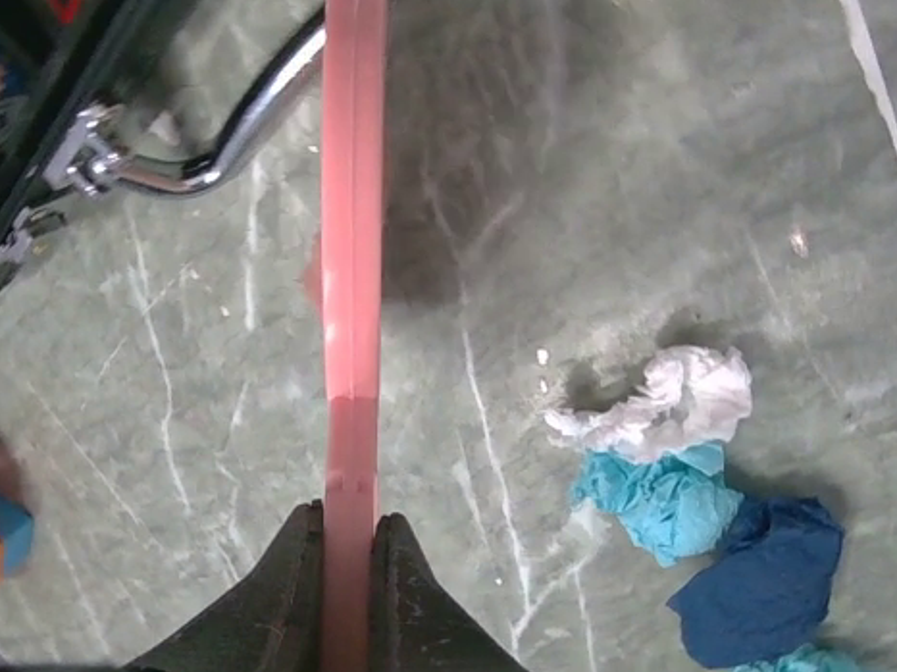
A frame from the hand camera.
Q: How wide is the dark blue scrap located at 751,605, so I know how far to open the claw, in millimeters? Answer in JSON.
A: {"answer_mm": 37}
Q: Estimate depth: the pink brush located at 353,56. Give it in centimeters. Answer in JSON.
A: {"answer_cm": 12.9}
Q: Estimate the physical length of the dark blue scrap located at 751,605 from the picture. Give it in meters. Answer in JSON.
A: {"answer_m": 0.060}
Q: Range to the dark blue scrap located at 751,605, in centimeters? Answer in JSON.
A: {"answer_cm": 23.6}
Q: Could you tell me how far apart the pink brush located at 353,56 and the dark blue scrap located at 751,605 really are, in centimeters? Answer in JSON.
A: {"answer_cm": 18.7}
